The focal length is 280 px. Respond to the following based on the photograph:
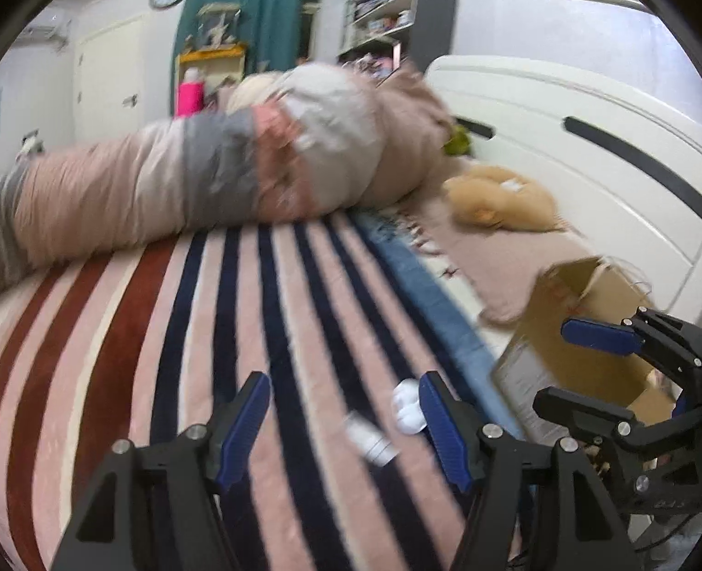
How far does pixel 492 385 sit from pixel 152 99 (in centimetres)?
326.7

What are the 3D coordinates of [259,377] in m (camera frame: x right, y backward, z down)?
(-0.038, -0.107, 0.037)

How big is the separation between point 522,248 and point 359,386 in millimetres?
375

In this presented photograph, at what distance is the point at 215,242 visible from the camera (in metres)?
0.508

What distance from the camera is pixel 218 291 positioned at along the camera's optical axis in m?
0.397

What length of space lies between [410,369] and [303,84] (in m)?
0.562

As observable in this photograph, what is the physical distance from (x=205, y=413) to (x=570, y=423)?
30.1 cm

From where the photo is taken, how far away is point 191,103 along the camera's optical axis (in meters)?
1.723

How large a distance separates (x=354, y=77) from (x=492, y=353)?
58.0 centimetres

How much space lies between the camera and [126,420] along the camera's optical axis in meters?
0.203

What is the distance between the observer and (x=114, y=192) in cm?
35.7

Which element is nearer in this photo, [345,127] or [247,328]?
[247,328]

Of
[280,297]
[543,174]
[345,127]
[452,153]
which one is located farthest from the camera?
[452,153]

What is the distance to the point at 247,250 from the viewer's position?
49.9cm

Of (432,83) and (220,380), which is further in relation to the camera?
(432,83)

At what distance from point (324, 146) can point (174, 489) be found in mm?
539

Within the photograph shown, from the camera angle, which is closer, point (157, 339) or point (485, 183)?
point (157, 339)

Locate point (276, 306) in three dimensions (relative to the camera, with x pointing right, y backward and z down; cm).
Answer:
(-10.5, -38.6, 2.9)

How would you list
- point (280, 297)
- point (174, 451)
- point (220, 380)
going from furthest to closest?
point (280, 297), point (220, 380), point (174, 451)

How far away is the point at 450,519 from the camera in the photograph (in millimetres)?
179

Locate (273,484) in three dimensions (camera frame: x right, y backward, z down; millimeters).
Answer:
(-68, -196, 175)

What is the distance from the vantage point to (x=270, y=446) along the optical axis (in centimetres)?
22.7

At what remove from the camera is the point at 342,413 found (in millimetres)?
269
